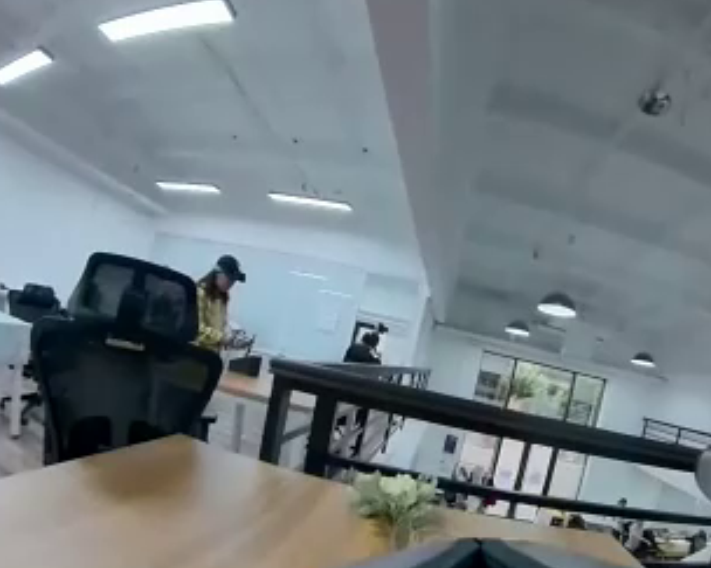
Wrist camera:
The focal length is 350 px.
Q: What depth would a depth sensor at the camera report for the spot at pixel (569, 199), in m? Tell me briefly.
A: About 4.13 m.
Q: Could you work out the distance between the spot at pixel (543, 85) and the spot at pixel (206, 213), in m? Tell me briefly.
A: About 5.55 m apart.
Q: The spot at pixel (548, 344) vs the spot at pixel (543, 85): is the first one nearer the camera? Write 1 for yes and 0 for no.
A: 0
Q: For this image, determine the depth of the spot at pixel (681, 209). (in m) Tell me briefly.
A: The camera is 3.15 m from the spot at pixel (681, 209).
Q: What's farther from the viewpoint: the spot at pixel (235, 160) or the spot at pixel (361, 492)? Tell me briefly.
A: The spot at pixel (235, 160) is farther.
Q: What's the z-distance of the spot at pixel (206, 213) from the camera, in m? Tell me briefly.
A: It's roughly 6.51 m from the lens.
Q: Estimate the true distance between the spot at pixel (548, 344) and the spot at pixel (681, 209). (in m) Tell me briefly.
A: 3.69 m or so.
